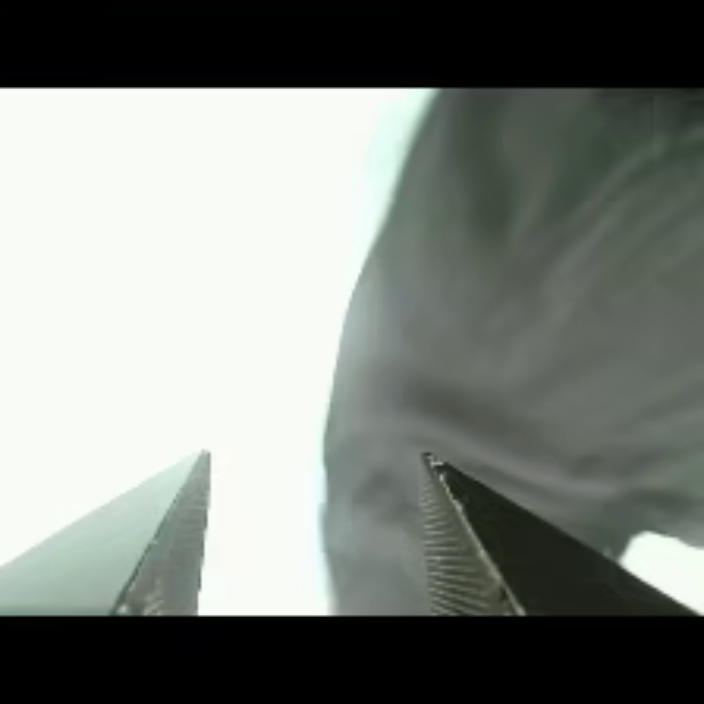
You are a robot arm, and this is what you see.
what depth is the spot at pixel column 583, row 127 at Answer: 21.0 cm.
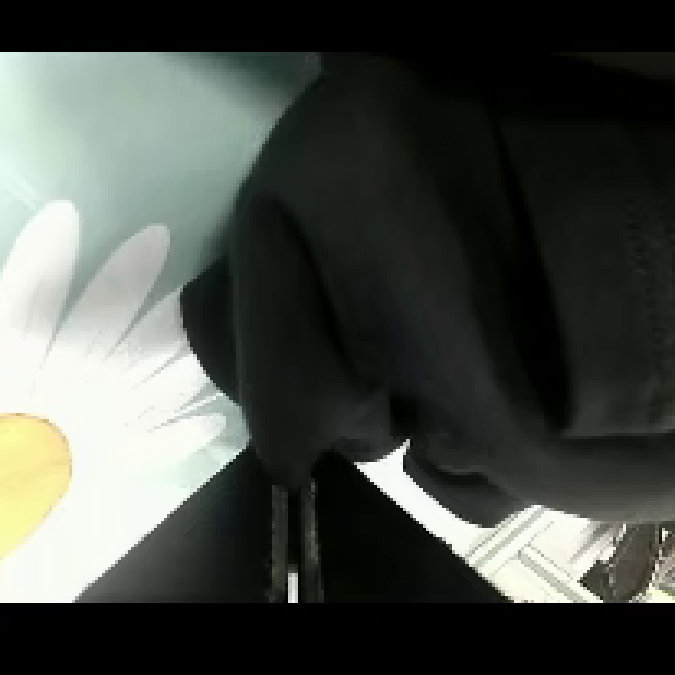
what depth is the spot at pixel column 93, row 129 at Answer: 13.5 cm.
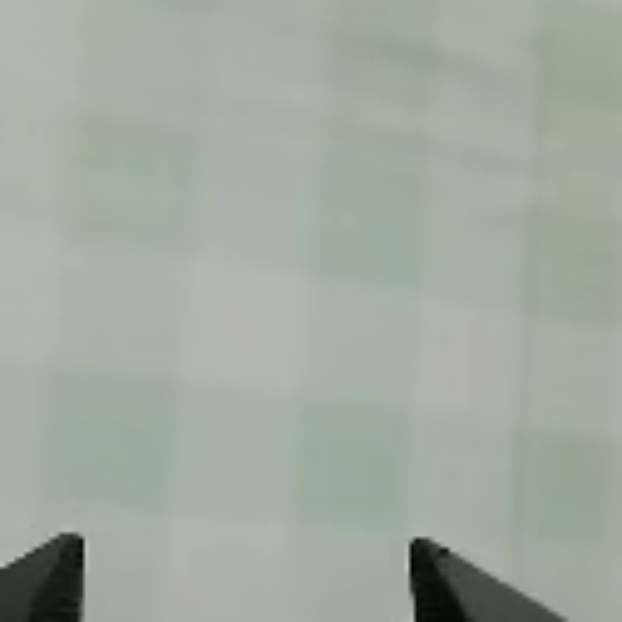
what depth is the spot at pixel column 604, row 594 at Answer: 39.8 cm.
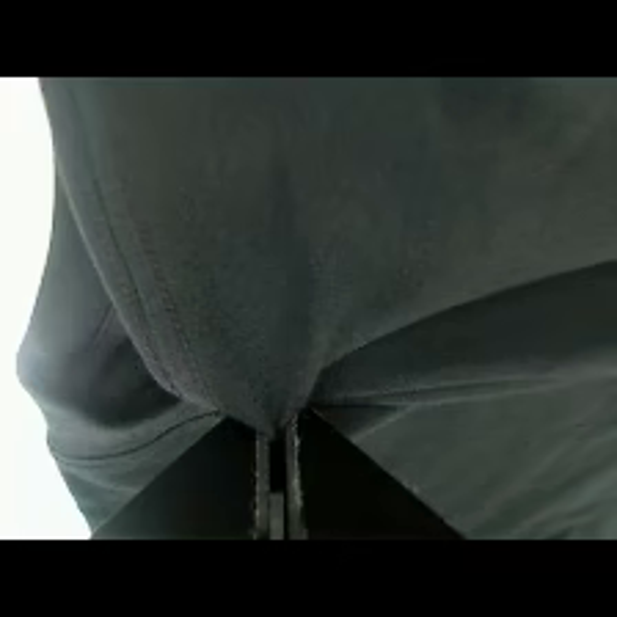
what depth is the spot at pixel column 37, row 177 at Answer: 17.3 cm.
